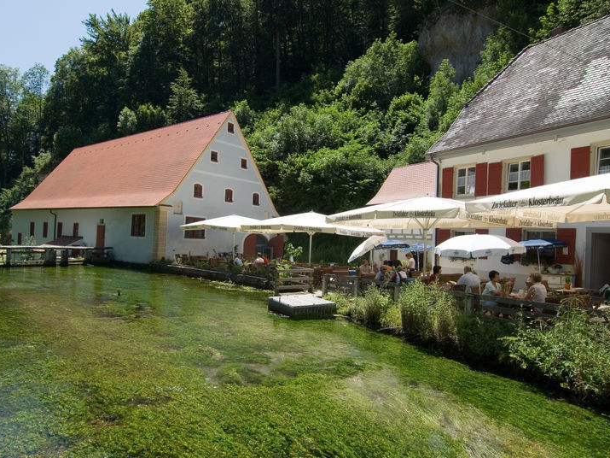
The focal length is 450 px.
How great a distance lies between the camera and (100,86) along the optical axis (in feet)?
193

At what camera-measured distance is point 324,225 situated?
16020mm

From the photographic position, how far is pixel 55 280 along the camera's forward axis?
18.2m

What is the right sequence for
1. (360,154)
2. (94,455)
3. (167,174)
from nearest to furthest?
(94,455) < (167,174) < (360,154)

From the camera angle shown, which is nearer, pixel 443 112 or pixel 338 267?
pixel 338 267

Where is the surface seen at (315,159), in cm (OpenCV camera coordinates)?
(72, -496, 3222)

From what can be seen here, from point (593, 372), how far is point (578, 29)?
16.6 meters

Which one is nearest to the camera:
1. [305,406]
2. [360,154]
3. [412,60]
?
[305,406]

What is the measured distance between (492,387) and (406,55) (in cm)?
4281

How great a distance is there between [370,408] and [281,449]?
160 centimetres

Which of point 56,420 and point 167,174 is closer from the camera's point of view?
point 56,420

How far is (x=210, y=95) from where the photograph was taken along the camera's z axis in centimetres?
5642

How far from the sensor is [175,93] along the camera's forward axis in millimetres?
51054

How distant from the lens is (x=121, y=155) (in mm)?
33668

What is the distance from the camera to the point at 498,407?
624 centimetres

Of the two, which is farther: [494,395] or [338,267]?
[338,267]

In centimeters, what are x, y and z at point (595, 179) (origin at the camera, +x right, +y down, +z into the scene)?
(470, -81, 744)

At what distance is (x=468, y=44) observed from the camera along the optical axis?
40478mm

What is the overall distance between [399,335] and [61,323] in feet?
24.9

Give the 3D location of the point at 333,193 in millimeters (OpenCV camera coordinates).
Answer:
(1874, -2366, 30240)

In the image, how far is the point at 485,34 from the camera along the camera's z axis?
128ft

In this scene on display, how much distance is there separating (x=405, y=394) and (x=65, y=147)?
54.4 meters

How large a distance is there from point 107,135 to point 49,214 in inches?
907
